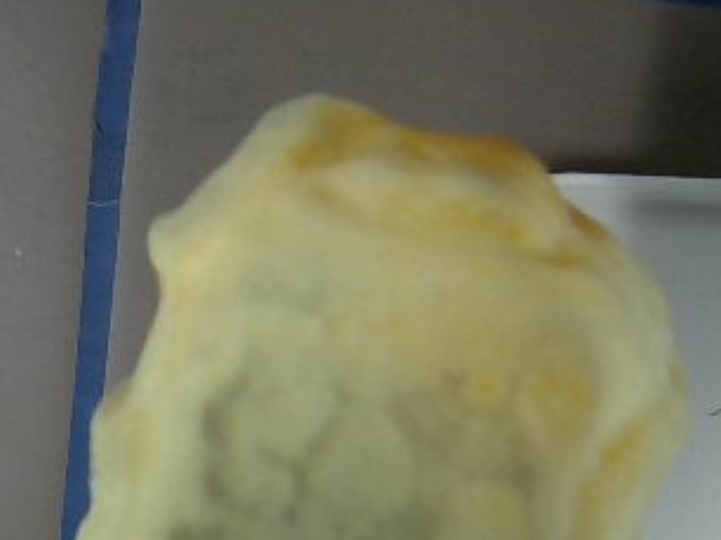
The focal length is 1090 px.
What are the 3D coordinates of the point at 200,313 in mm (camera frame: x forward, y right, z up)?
(133, -20, -5)

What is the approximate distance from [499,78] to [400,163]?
205 mm

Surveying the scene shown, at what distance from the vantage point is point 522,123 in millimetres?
337

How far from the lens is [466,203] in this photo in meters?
0.134

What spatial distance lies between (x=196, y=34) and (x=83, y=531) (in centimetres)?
21.1

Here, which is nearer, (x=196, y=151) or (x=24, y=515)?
(x=196, y=151)

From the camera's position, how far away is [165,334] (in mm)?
136

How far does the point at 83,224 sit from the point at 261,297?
0.717 ft

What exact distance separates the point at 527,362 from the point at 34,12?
0.772 feet

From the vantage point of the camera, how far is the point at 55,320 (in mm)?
344

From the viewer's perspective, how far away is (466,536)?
134mm

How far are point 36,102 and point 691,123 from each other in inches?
7.64

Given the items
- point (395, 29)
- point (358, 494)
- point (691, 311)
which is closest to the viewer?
point (358, 494)

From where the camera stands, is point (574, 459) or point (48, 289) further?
point (48, 289)

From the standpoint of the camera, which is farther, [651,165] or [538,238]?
[651,165]

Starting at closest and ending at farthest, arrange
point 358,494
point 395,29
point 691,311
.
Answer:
point 358,494 → point 395,29 → point 691,311

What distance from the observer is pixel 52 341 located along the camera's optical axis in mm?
346

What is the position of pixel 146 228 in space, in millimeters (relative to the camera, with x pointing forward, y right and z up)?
(339, -67, 13)

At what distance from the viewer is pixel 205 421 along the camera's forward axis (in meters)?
0.132

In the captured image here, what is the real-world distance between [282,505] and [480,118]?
8.71 inches

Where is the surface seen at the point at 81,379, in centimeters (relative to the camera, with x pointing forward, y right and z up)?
(35.0, -9.2, -3.6)

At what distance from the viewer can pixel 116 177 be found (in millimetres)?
334

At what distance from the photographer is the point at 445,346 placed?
13.2 cm
